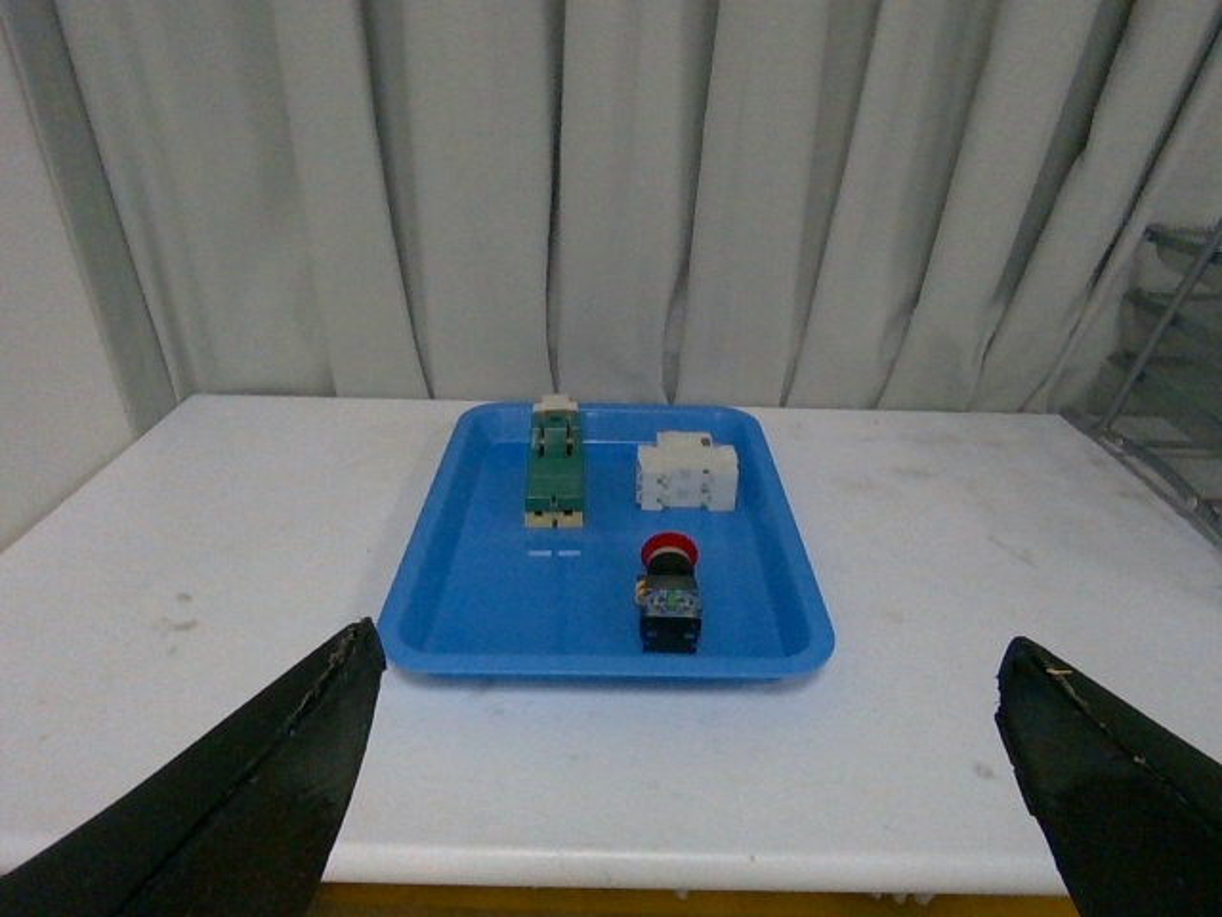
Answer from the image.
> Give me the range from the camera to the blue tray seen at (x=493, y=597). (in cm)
The depth is 50.2 centimeters.
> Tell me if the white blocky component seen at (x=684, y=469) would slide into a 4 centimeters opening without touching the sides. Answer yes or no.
No
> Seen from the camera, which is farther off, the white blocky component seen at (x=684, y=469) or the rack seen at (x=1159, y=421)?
The rack, I'd say.
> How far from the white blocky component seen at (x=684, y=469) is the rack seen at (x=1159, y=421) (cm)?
Approximately 44.9 centimeters.
